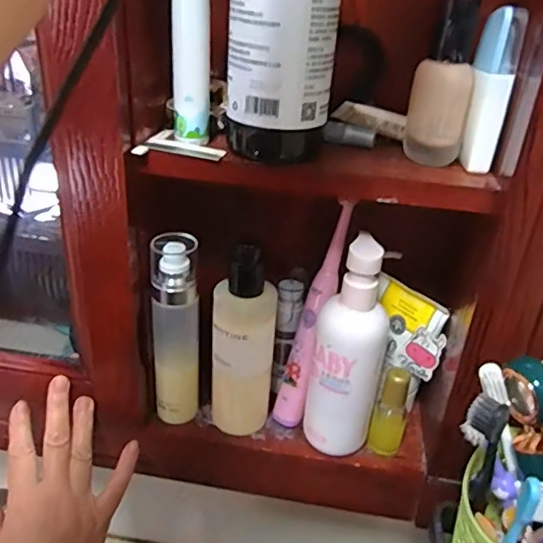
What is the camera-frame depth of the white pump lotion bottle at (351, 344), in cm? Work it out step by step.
Opposite edges: (365, 232), (334, 456)
Real size across the line of sight ~ 18.3 cm
Apparent size = sqrt((365 - 334)**2 + (456 - 232)**2) = 226 px
Focal length ~ 550 px
Depth = focal length * real size / apparent size = 550 * 18.3 / 226 = 44.5 cm
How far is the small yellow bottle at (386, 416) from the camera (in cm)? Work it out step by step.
Opposite edges: (401, 368), (381, 455)
Real size across the line of sight ~ 7.6 cm
Apparent size = sqrt((401 - 381)**2 + (455 - 368)**2) = 89 px
Depth = focal length * real size / apparent size = 550 * 7.6 / 89 = 47.0 cm
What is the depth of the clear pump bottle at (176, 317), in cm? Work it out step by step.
Opposite edges: (173, 231), (176, 424)
Real size across the line of sight ~ 16.1 cm
Apparent size = sqrt((176 - 173)**2 + (424 - 231)**2) = 193 px
Depth = focal length * real size / apparent size = 550 * 16.1 / 193 = 45.9 cm
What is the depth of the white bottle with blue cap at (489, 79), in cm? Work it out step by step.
Opposite edges: (509, 5), (470, 173)
Real size across the line of sight ~ 11.3 cm
Apparent size = sqrt((509 - 470)**2 + (173 - 5)**2) = 172 px
Depth = focal length * real size / apparent size = 550 * 11.3 / 172 = 36.1 cm
